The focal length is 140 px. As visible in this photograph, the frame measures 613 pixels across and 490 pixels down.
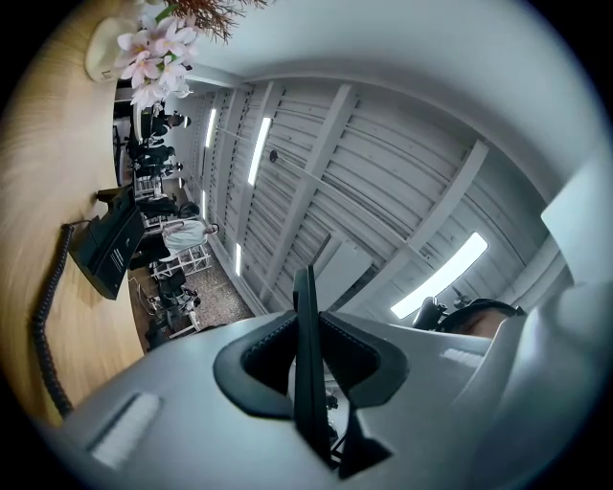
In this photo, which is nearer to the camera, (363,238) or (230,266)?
(363,238)

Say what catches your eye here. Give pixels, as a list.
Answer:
- cord (39, 331)

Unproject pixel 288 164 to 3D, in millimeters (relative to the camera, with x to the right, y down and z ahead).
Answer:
(-320, -1545, 2578)

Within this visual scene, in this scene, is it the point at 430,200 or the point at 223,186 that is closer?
the point at 430,200

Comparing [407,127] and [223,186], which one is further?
[223,186]

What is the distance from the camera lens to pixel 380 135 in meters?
1.503

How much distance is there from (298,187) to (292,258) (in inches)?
62.64

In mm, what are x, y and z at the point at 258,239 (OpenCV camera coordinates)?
(-1317, -110, 3913)

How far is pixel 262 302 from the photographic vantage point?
4300 mm

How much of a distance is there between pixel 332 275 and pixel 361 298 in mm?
557

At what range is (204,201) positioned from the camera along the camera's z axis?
4857mm

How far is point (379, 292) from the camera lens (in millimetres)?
2100

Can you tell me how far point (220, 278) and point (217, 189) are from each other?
10.010 feet

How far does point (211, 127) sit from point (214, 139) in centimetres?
45.0

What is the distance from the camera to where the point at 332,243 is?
2046 millimetres

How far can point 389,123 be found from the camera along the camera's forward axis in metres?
1.380

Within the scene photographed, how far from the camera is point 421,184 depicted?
1.389 metres

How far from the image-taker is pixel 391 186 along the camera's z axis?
1.633m
